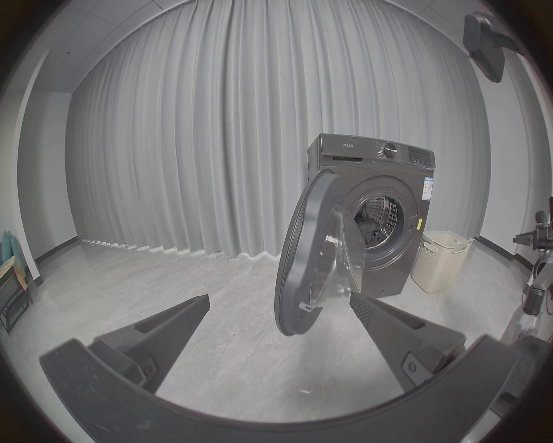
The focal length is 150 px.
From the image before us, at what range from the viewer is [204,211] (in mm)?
1159

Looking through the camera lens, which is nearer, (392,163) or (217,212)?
(392,163)

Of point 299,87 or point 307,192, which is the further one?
point 299,87

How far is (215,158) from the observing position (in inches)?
40.03

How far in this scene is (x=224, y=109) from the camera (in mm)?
916

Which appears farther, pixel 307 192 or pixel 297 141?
pixel 297 141

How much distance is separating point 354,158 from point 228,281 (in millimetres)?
1033

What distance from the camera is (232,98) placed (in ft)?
2.907

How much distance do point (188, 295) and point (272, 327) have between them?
22.64 inches

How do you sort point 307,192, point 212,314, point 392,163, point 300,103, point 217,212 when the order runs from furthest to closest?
1. point 217,212
2. point 300,103
3. point 212,314
4. point 392,163
5. point 307,192

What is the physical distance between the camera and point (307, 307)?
256mm

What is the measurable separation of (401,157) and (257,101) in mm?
971

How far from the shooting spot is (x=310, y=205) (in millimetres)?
254

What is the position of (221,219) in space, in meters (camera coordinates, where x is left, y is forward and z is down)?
(0.430, 1.168, -0.012)

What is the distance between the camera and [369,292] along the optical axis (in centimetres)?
71.5

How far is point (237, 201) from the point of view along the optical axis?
3.768 feet

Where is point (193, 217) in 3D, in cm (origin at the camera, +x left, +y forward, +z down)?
(70.3, 120.1, -3.8)

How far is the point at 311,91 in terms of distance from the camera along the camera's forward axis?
850 mm

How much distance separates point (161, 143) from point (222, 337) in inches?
56.79

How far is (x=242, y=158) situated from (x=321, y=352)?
1219mm

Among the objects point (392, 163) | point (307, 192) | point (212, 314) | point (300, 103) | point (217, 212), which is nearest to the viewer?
point (307, 192)

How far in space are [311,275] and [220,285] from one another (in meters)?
0.871

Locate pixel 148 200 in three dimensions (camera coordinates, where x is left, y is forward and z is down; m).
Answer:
(1.219, 1.169, -0.198)
